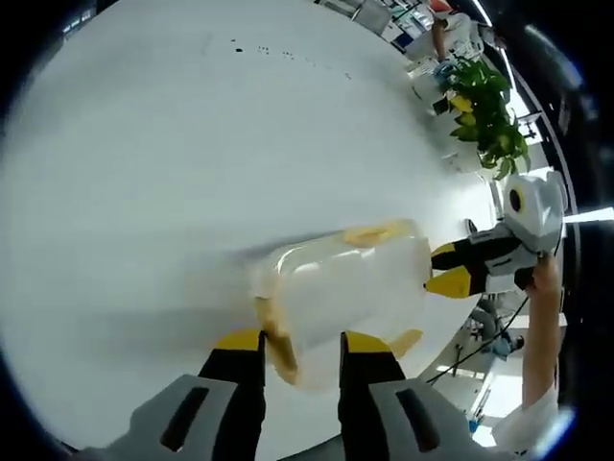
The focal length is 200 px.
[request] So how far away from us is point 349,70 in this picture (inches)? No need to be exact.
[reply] 12 inches.
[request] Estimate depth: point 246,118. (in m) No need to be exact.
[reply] 0.19 metres.
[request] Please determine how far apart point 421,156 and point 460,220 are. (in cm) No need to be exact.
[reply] 23 centimetres.
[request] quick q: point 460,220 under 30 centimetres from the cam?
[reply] No.
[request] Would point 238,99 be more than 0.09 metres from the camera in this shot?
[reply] Yes.
